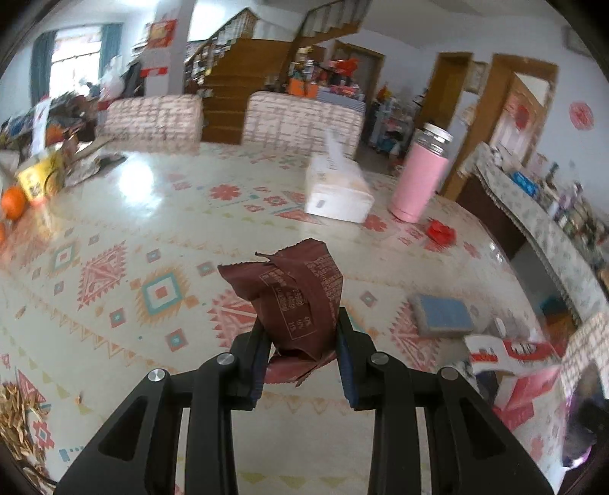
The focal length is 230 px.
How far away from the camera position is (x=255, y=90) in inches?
105.62

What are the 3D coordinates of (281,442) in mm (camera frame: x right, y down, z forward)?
(-16, 143, 133)

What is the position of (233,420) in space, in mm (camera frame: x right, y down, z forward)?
(-53, 128, 139)

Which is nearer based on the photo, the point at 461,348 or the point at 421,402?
the point at 421,402

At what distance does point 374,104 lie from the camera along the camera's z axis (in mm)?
3539

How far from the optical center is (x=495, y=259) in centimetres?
40.2

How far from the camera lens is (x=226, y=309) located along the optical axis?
21.2cm

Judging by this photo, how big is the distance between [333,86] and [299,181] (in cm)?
267.2

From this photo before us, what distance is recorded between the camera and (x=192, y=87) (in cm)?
233.2

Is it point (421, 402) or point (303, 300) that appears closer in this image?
point (421, 402)

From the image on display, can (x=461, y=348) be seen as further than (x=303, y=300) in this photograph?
Yes

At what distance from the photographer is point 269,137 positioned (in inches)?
29.86

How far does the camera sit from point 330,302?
0.341ft

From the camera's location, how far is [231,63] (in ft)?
8.63

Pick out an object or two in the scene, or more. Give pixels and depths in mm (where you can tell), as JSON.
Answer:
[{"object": "dark maroon wrapper", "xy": [293, 300], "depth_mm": 97}, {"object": "blue-topped grey sponge", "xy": [443, 315], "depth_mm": 232}, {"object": "orange fruit", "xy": [14, 201]}]

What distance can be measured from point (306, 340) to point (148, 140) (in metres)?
0.70

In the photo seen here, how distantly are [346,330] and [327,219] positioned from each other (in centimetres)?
27.4

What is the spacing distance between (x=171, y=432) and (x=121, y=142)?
0.76 metres
